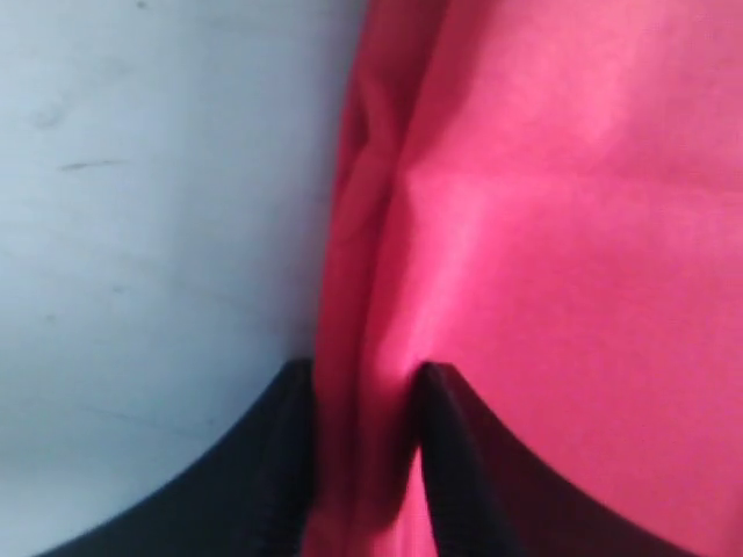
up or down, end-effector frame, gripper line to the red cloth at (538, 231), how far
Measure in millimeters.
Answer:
Aligning the fingers with the red cloth, as seen in the wrist camera, takes a vertical move of 32 millimetres up.
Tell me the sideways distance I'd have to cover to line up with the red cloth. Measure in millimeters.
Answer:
The lateral offset of the red cloth from the gripper fingertips is 35 millimetres right.
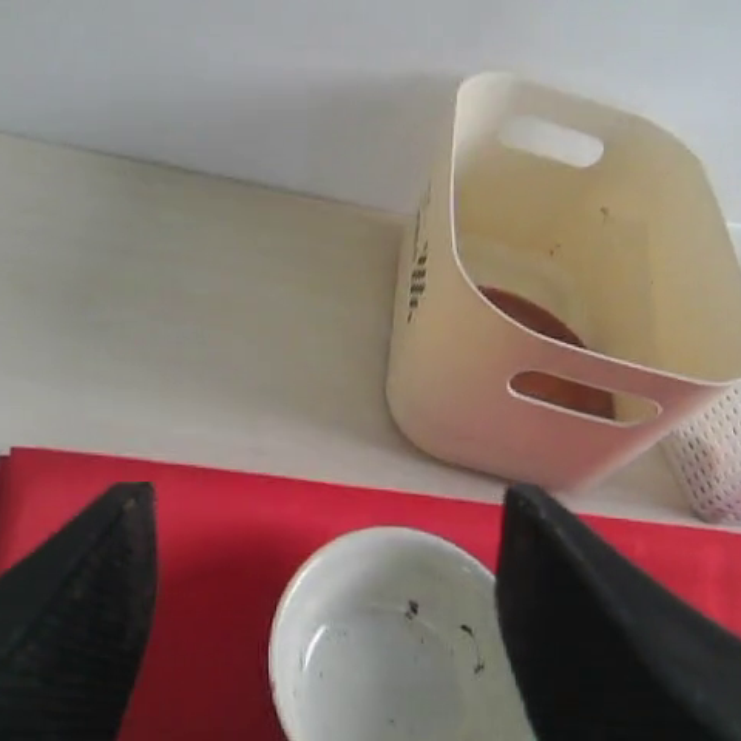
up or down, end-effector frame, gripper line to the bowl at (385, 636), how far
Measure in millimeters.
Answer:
Aligning the fingers with the bowl, as seen in the wrist camera, takes a vertical move of 208 millimetres down.
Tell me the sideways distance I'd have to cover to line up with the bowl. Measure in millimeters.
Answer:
The lateral offset of the bowl from the gripper fingertips is 27 millimetres right.
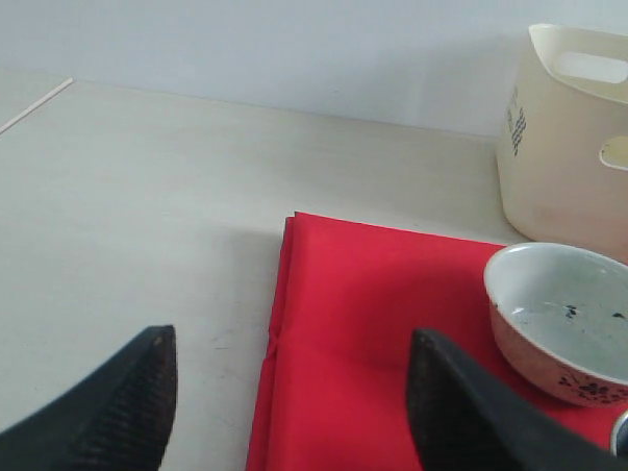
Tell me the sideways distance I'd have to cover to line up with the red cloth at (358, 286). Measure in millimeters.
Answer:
The lateral offset of the red cloth from the gripper fingertips is 47 millimetres right.
